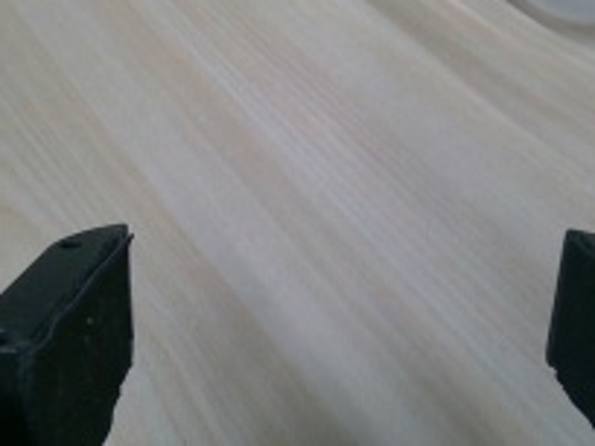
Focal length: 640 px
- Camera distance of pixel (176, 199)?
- approx. 16.2 centimetres
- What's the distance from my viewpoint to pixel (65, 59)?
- approx. 19.1 centimetres
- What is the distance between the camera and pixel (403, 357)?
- approx. 13.7 centimetres
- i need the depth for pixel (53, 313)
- approx. 7.1 centimetres
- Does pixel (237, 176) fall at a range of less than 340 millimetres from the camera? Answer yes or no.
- yes
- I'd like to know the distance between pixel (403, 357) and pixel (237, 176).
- approx. 6.2 centimetres
